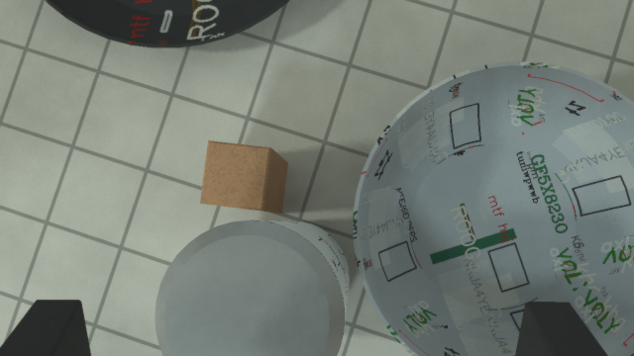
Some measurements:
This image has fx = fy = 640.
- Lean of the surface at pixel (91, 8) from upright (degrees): 48
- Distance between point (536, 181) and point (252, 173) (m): 0.135
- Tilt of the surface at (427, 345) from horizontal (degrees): 72
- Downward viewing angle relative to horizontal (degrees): 85
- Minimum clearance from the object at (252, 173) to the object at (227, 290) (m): 0.004
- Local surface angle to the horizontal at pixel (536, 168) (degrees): 0
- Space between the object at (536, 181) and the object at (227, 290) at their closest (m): 0.005
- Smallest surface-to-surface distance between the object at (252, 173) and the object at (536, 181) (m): 0.034
